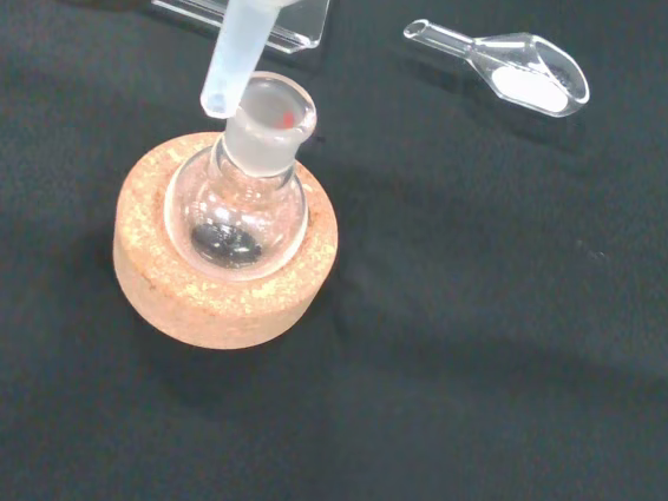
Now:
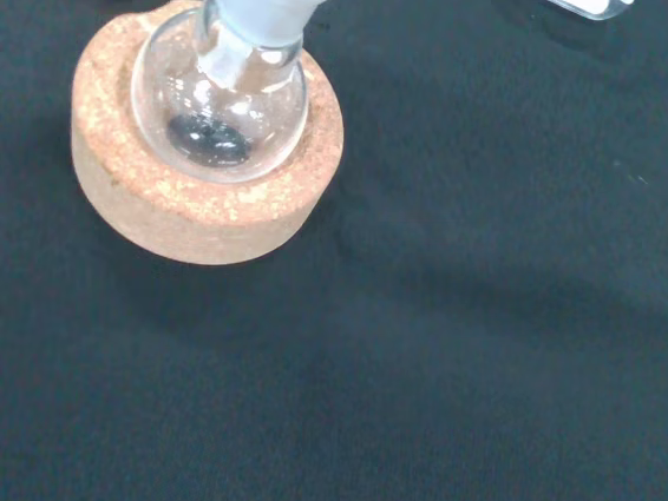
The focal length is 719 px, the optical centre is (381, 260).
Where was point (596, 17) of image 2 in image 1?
[557, 114]
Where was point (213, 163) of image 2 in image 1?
[231, 265]
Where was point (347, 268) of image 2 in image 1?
[345, 346]
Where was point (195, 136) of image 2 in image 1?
[216, 245]
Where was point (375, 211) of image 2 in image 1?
[368, 296]
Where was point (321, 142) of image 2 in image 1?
[319, 242]
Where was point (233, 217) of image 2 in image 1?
[248, 310]
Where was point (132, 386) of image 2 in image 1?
[167, 456]
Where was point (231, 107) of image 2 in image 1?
[244, 222]
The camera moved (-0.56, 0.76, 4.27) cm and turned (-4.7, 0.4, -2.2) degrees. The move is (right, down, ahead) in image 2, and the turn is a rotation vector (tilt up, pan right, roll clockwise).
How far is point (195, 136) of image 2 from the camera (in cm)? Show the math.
Match in image 1: (216, 245)
Lens distortion: small
With the camera's turn undone = (216, 245) rotated by (4.7, -0.4, 2.2) degrees = (212, 179)
Parallax in y = 179 - 136 = 43 px
Pixels from centre = 179 - 260 = -81 px
Depth = (focal length × move down - pixels from centre × move ahead) / parallax = (719 × 0.76 - (-81) × 4.27) / 43 = (546.44 - (-345.87)) / 43 = 892.31 / 43 = 20.8 cm
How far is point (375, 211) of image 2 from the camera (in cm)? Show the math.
Match in image 1: (368, 296)
Lens distortion: small
With the camera's turn undone = (368, 296) rotated by (4.7, -0.4, 2.2) degrees = (363, 236)
Parallax in y = 236 - 211 = 25 px
Pixels from centre = 236 - 260 = -24 px
Depth = (focal length × move down - pixels from centre × move ahead) / parallax = (719 × 0.76 - (-24) × 4.27) / 25 = (546.44 - (-102.48)) / 25 = 648.92 / 25 = 26.0 cm
